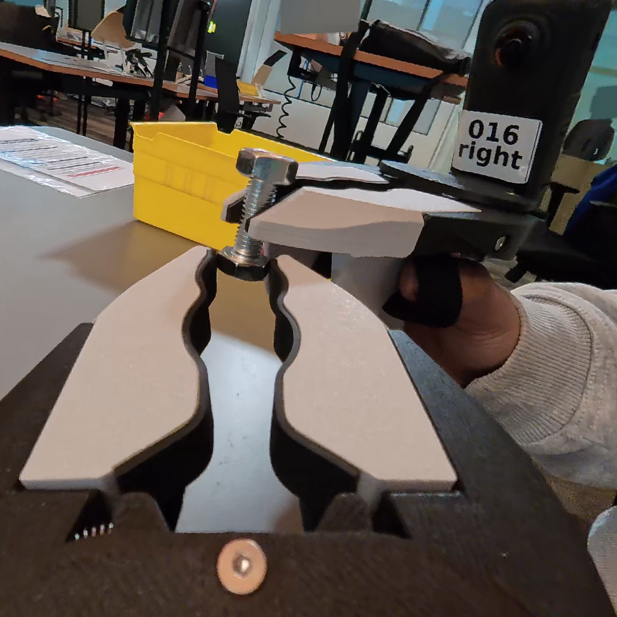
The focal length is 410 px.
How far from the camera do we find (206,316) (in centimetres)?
10.0

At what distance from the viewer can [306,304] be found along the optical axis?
0.10 m

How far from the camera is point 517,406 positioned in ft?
0.79

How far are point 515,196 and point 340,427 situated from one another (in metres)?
0.17

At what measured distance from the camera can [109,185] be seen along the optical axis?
521 millimetres

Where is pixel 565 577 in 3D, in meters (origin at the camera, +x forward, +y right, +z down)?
(0.060, 0.032, 0.034)

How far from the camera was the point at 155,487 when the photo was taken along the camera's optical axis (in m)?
0.07

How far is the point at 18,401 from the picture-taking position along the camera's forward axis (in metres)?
0.07

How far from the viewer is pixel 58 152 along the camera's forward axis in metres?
0.58

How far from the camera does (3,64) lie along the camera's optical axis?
1.88 m

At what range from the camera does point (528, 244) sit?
2.06m

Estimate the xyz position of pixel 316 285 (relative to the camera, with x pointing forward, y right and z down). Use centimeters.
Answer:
(11.0, 0.1, -0.6)

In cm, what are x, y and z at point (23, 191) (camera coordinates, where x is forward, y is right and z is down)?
(42.3, -32.7, -13.5)

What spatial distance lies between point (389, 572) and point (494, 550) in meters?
0.02

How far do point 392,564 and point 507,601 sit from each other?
0.01 metres
